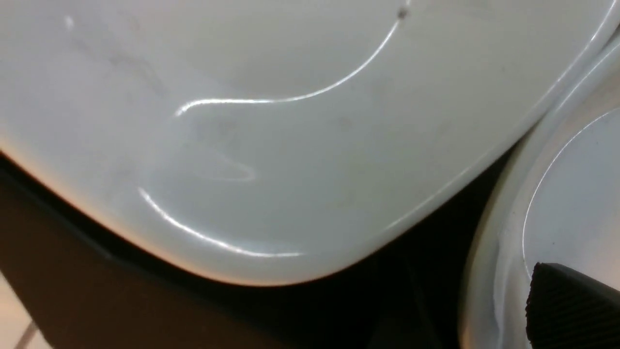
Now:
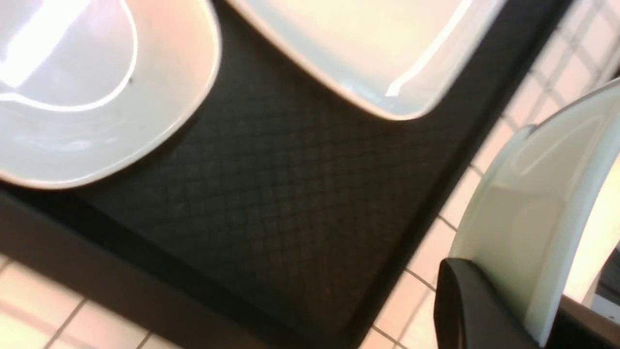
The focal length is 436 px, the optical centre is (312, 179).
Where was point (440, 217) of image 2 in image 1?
out of view
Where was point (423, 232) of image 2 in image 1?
out of view
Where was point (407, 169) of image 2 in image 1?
out of view
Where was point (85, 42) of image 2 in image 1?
out of view
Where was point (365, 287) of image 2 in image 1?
out of view
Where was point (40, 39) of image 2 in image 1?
out of view
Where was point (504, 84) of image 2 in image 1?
out of view
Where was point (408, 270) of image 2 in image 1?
out of view
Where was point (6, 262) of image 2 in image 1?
out of view
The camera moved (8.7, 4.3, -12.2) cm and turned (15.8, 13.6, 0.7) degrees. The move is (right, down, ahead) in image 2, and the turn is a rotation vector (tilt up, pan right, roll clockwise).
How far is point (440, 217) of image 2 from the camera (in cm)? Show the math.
Match in image 1: out of view, so can't triangulate
Estimated depth: about 31.4 cm
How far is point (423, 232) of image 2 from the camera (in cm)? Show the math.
Match in image 1: out of view, so can't triangulate
Estimated depth: about 30.9 cm
